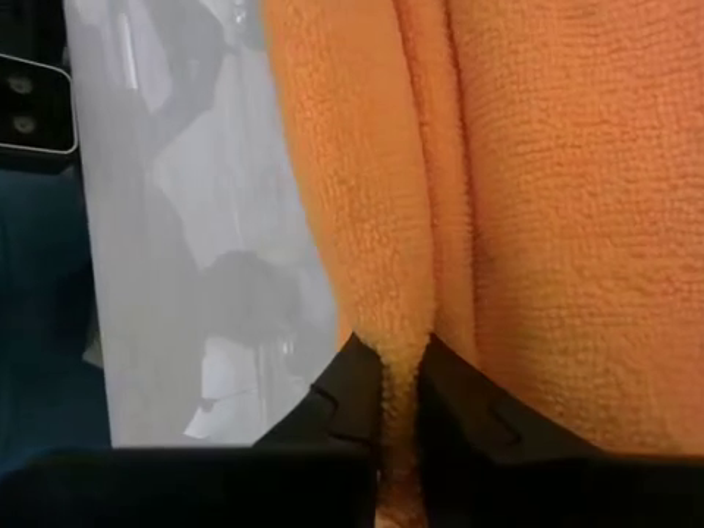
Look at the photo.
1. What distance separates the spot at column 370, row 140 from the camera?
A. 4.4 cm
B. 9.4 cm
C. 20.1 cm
B. 9.4 cm
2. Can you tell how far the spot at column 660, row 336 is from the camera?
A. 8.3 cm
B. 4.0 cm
A. 8.3 cm
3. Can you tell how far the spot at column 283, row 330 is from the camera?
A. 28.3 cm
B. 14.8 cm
B. 14.8 cm
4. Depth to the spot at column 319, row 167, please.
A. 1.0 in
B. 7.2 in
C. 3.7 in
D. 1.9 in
C. 3.7 in
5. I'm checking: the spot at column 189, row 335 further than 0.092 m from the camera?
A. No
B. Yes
B. Yes
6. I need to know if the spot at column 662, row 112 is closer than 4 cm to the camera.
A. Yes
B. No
B. No
